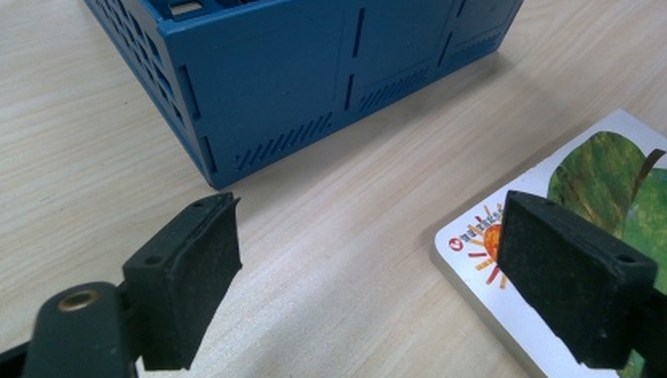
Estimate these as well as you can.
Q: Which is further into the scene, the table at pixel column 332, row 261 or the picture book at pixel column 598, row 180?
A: The picture book
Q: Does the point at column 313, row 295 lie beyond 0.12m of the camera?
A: Yep
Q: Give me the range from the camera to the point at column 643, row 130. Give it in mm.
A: 221mm
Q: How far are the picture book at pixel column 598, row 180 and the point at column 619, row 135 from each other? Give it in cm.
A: 4.7cm
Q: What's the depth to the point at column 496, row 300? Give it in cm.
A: 15.5cm
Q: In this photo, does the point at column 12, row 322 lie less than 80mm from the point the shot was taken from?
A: Nope
